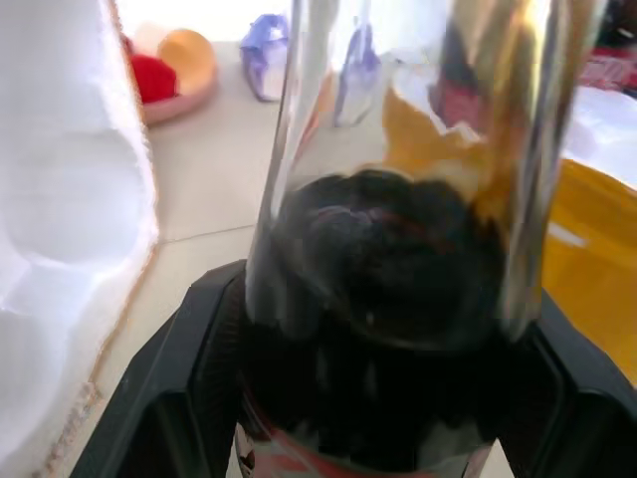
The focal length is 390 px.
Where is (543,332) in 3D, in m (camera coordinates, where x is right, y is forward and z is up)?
(0.038, 0.066, -0.016)

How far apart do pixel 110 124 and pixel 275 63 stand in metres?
0.255

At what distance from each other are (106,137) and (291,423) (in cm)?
17.9

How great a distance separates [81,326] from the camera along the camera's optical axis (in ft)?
0.592

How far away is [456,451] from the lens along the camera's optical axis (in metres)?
0.062

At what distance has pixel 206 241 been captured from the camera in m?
0.246

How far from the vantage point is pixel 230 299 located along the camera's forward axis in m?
0.070

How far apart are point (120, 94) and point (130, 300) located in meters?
0.106

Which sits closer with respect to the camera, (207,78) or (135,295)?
(135,295)

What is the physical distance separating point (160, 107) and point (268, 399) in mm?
344

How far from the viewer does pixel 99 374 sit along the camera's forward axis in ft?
0.576

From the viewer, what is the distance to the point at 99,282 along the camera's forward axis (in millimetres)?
197

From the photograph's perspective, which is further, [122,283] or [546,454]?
[122,283]

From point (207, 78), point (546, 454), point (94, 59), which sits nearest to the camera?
point (546, 454)

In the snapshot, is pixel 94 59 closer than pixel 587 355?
No

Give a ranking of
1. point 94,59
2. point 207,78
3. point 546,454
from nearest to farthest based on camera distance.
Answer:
point 546,454
point 94,59
point 207,78

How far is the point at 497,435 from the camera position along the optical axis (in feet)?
0.222

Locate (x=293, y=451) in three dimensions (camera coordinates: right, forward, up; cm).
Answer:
(-0.4, 6.3, -3.4)

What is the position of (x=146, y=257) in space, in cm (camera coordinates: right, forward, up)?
(-10.0, 22.9, -1.0)

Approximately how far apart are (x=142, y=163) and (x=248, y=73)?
0.240m

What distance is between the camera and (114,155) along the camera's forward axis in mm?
197

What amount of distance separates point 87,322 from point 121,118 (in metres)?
0.102

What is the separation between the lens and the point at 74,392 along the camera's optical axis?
165mm
